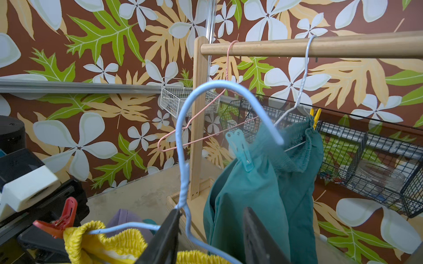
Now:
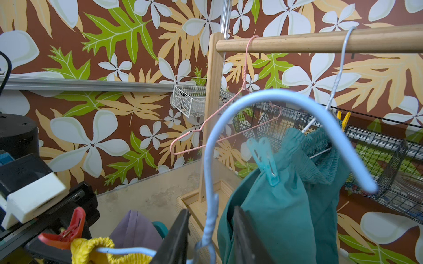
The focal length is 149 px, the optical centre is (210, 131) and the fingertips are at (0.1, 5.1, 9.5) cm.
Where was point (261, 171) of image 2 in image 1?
[238, 160]
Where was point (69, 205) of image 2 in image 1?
[59, 200]
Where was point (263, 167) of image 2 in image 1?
[239, 156]
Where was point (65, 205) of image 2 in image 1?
[55, 200]
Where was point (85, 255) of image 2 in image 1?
[79, 236]
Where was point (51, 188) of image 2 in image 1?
[44, 178]
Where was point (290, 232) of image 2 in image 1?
[263, 210]
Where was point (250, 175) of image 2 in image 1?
[230, 164]
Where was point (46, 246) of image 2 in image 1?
[40, 232]
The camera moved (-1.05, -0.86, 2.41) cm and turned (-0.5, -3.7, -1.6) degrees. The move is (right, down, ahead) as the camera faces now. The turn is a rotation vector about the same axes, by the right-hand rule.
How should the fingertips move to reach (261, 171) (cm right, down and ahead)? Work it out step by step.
Same point in image 1: (238, 160)
Lens distortion: small
With the camera's turn undone = (238, 160) rotated by (0.5, 3.7, 1.6) degrees = (247, 160)
Parallax in x = 247 − 261 = -14 px
Pixels from centre = 247 − 210 = 37 px
Depth = (focal length × move right − pixels from centre × move ahead) ÷ parallax = (149 × (-1.05) − 37 × 2.41) ÷ (-14) = (-156.45 − 89.17) ÷ (-14) = -245.62 ÷ (-14) = 17.5 cm
Right of the camera ≈ 6.0 cm
Down from the camera ≈ 4.4 cm
From the fingertips = (right, down, depth) − fingertips = (6.0, 4.4, 17.5) − (0.1, 5.1, 9.5) = (5.9, -0.7, 8.0) cm
Between the fingers? no
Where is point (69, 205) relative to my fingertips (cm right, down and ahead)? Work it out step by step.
Same point in image 1: (59, 200)
Lens distortion: small
With the camera's turn undone = (59, 200) rotated by (0.5, 3.7, 1.6) degrees = (76, 191)
Parallax in y = 191 − 205 = -14 px
Pixels from centre = 191 − 131 = 60 px
Depth = (focal length × move down − pixels from centre × move ahead) ÷ parallax = (149 × (-0.86) − 60 × 2.41) ÷ (-14) = (-128.14 − 144.6) ÷ (-14) = -272.74 ÷ (-14) = 19.5 cm
Right of the camera ≈ -18.6 cm
Down from the camera ≈ 9.1 cm
From the fingertips = (right, down, depth) − fingertips = (-18.6, 9.1, 19.5) − (0.1, 5.1, 9.5) = (-18.7, 4.0, 10.0) cm
Between the fingers? no
